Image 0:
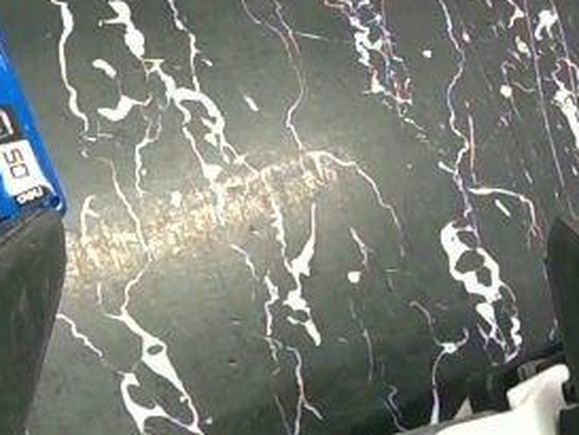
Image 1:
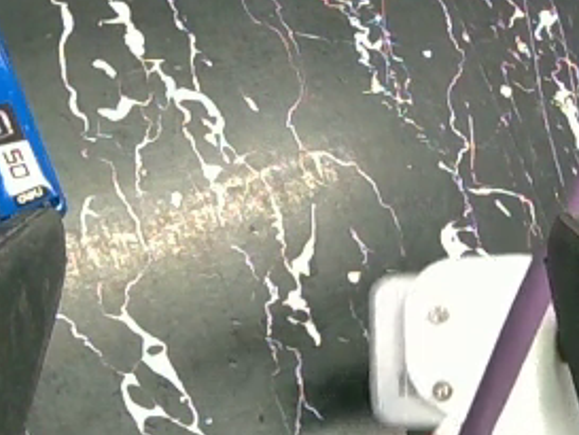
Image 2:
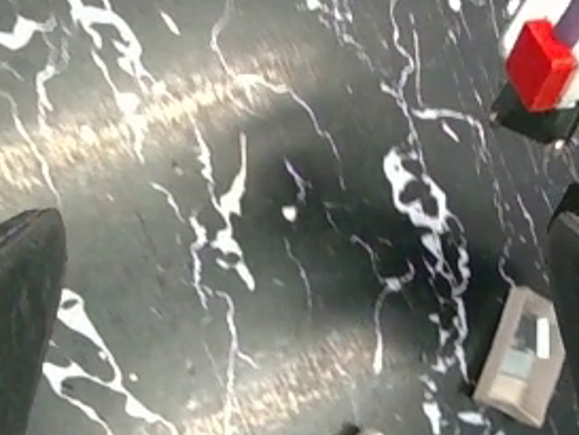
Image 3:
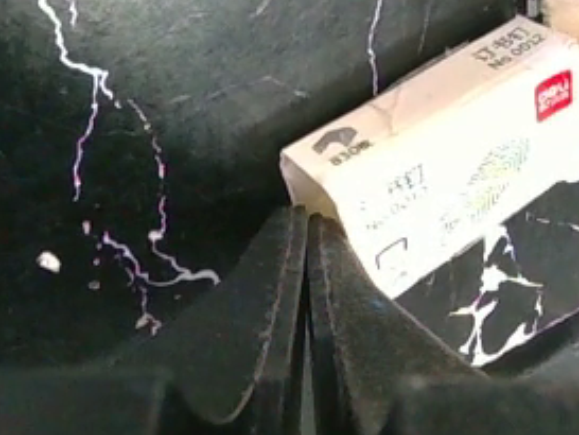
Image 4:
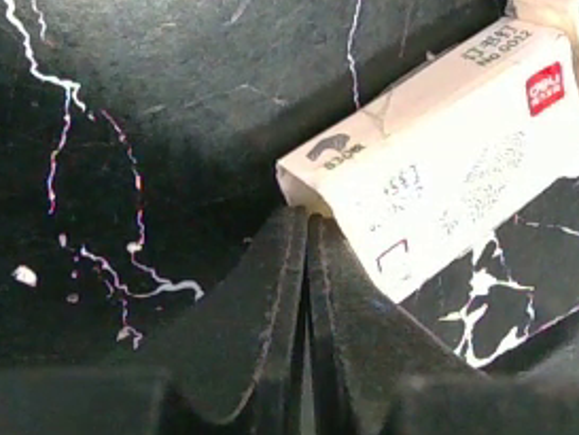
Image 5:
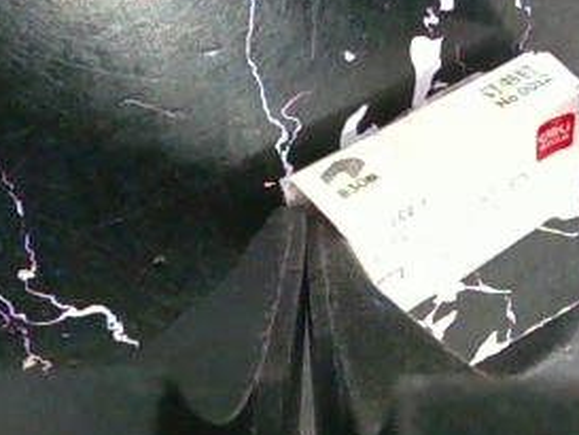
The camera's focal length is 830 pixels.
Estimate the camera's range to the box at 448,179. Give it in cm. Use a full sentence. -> The box at 448,179 lies at roughly 13.9 cm from the camera.
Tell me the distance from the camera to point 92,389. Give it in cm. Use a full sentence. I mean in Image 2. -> Looking through the camera, point 92,389 is about 32.6 cm away.
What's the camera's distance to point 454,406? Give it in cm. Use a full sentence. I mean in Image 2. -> Point 454,406 is at a depth of 38.1 cm.
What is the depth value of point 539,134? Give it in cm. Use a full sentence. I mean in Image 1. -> From the look of it, point 539,134 is 44.2 cm from the camera.
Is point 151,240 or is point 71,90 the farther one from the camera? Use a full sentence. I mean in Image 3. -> For point 151,240 versus point 71,90, the deeper object is point 151,240.
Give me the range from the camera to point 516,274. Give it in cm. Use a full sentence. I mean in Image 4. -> From where the picture was taken, point 516,274 is about 20.5 cm away.
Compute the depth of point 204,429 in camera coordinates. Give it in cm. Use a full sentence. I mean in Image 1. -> Point 204,429 sits 36.2 cm from the camera.
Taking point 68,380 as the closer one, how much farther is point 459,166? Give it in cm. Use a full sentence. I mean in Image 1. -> Relative to the camera, point 459,166 is deeper than point 68,380 by 7.5 cm.
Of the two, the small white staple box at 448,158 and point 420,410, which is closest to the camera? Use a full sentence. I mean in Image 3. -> Weighing the small white staple box at 448,158 against point 420,410 for camera distance, the nearer is point 420,410.
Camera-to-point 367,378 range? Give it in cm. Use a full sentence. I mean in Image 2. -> Seen from the camera, point 367,378 lies at a depth of 36.7 cm.
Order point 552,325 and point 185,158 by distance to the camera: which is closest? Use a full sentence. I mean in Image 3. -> Between point 552,325 and point 185,158, the lens is nearest to point 185,158.
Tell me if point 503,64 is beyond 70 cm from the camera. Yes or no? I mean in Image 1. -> no
